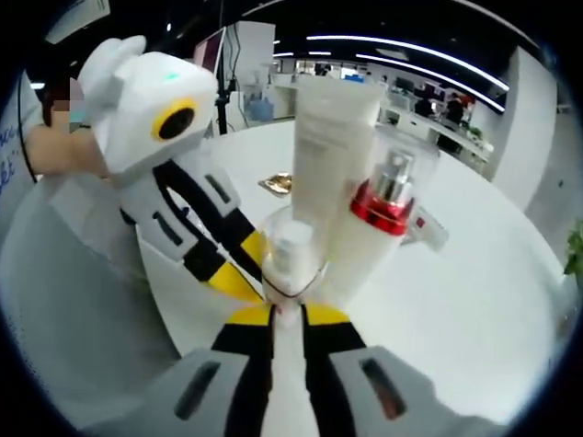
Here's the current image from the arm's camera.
[request] Which is closer to the camera if you compare pixel <350, 152> and pixel <209, 78>?
[reply] Pixel <209, 78>
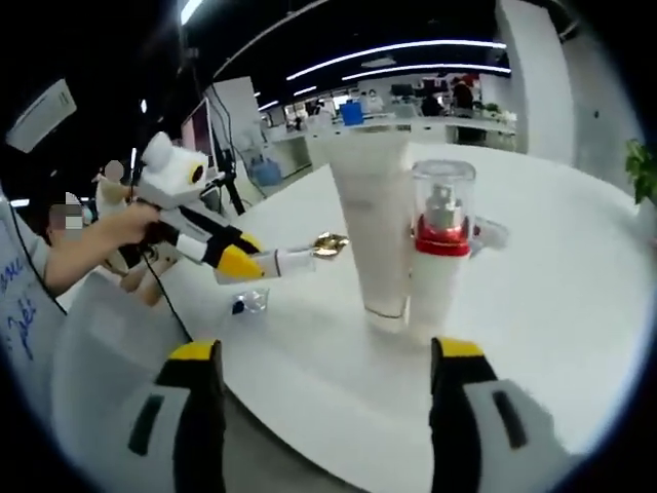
[request] Which is closer to the camera if you compare pixel <354, 302> and pixel <342, 397>?
[reply] Pixel <342, 397>
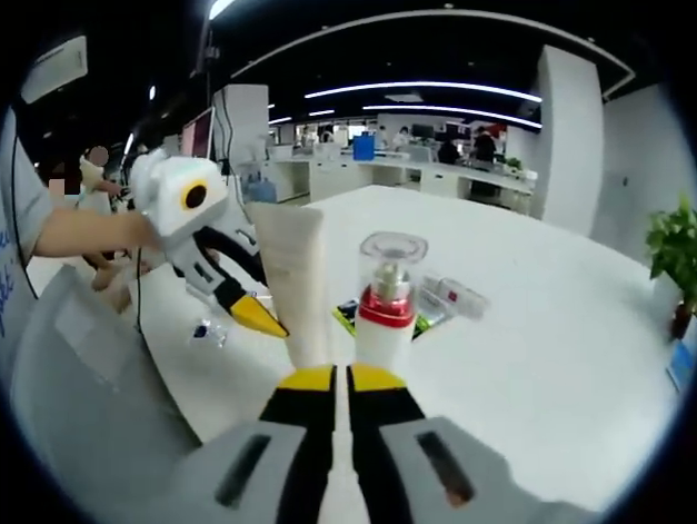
[request] Which is closer to the camera if you compare pixel <226, 94> and pixel <419, 119>?
[reply] Pixel <226, 94>
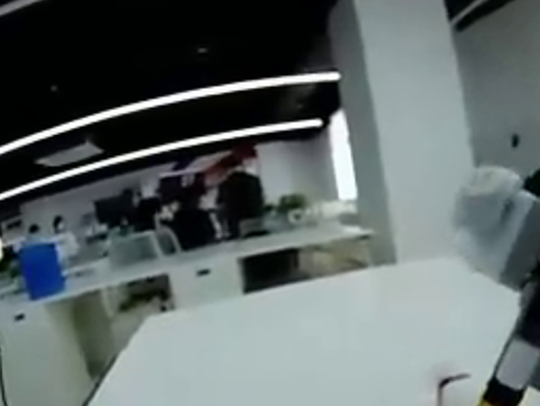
[request] Which is closer to the camera if you compare pixel <417, 312> and pixel <513, 232>?
[reply] Pixel <513, 232>
